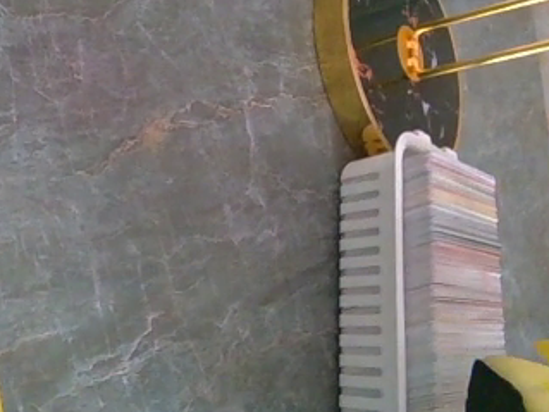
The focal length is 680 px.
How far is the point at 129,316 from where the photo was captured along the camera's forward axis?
0.818 ft

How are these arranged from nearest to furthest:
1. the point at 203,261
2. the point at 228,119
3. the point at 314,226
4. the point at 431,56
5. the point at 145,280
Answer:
the point at 145,280 < the point at 203,261 < the point at 228,119 < the point at 314,226 < the point at 431,56

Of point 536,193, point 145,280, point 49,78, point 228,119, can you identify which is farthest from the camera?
point 536,193

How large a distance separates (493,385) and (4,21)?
7.61 inches

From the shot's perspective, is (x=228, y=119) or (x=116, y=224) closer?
(x=116, y=224)

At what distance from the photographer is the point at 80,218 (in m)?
0.23

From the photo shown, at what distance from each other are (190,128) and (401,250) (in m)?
0.12

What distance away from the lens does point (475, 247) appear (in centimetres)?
37.0

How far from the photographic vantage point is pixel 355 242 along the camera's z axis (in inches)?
14.01

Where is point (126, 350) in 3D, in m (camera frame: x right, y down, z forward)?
(-0.054, 0.052, 0.246)

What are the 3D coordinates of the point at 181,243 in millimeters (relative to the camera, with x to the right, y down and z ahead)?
(-38, 15, 274)

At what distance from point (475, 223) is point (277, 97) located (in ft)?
0.42

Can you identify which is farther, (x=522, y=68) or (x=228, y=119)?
(x=522, y=68)

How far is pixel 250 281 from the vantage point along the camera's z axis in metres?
0.31

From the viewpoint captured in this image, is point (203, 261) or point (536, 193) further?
point (536, 193)

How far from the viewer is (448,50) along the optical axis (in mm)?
474

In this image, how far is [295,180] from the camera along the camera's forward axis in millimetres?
343

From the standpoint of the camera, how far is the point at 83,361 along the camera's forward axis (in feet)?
0.76

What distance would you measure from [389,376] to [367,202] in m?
0.09

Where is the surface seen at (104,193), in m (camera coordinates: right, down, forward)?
(-0.062, -0.004, 0.244)

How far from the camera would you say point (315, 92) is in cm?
36.8

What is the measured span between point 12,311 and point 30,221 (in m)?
0.03

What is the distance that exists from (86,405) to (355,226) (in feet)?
0.57
